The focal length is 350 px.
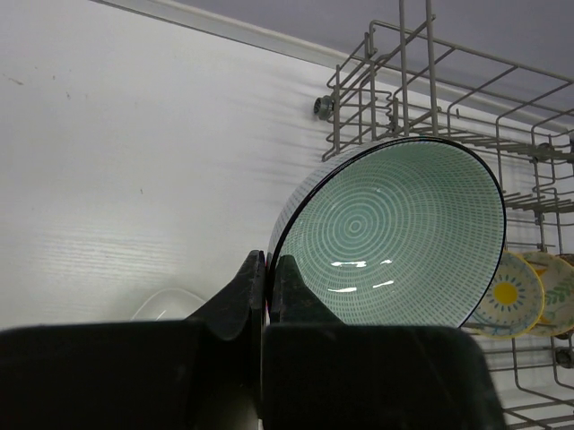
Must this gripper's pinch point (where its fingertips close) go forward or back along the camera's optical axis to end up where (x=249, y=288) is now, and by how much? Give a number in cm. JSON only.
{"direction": "back", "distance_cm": 4.9}

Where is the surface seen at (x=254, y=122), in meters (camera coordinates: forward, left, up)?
(0.498, 0.050, 0.139)

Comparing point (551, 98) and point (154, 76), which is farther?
point (551, 98)

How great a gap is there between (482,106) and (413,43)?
6.94 inches

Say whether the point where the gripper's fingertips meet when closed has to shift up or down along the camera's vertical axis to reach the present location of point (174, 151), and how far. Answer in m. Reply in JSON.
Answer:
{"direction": "up", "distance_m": 0.105}

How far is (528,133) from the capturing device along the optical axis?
64.0cm

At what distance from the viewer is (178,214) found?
1.454 feet

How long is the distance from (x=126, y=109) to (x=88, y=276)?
21.0cm

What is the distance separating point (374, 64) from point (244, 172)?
21.2 cm

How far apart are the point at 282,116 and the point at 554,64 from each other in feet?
1.487

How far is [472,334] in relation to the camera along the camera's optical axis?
54.0cm

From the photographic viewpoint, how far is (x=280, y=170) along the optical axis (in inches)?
19.65

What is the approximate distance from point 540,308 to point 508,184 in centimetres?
26.0

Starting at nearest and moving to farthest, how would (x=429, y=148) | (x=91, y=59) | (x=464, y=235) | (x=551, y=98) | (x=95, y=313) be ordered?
(x=429, y=148), (x=464, y=235), (x=95, y=313), (x=91, y=59), (x=551, y=98)

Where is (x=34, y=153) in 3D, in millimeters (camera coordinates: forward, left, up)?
(399, 294, 76)

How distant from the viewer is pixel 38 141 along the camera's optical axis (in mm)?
403

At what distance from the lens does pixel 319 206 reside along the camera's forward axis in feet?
0.556

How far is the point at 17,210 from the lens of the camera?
385 mm

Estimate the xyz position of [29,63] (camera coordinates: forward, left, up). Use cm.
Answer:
(41.3, 31.0, 18.7)

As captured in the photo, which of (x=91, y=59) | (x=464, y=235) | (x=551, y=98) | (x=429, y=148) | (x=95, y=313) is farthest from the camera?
(x=551, y=98)

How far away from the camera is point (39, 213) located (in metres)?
0.392

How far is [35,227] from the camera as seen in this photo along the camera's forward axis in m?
0.388

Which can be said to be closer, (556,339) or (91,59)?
(91,59)

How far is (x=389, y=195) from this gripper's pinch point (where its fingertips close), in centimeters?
6.8

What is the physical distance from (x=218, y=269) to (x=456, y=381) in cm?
43.3

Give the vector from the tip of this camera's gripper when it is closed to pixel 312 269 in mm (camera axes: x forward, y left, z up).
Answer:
(29, -17, -9)

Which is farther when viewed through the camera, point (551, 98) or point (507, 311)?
point (551, 98)
